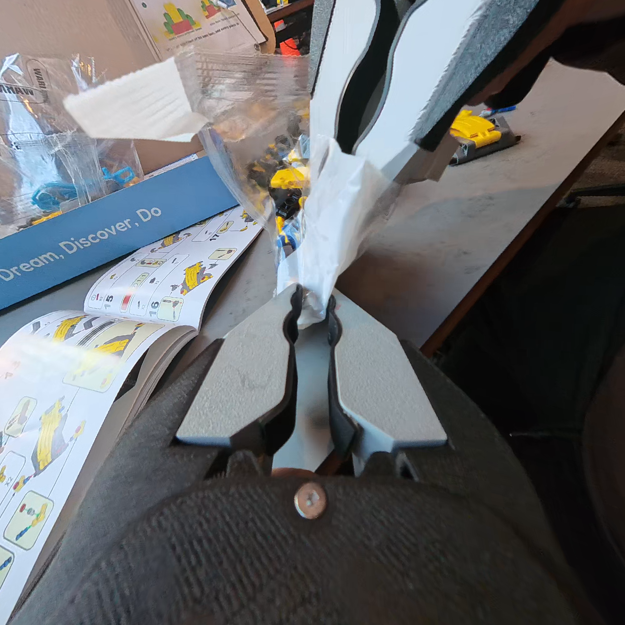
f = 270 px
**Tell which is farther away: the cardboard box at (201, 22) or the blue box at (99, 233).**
the cardboard box

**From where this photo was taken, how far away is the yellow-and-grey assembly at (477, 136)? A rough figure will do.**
25cm

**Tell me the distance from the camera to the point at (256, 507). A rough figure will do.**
5cm

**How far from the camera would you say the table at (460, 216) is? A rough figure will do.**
21cm

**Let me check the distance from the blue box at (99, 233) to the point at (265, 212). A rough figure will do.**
19cm

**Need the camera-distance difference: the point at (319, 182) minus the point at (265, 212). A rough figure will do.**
-5cm

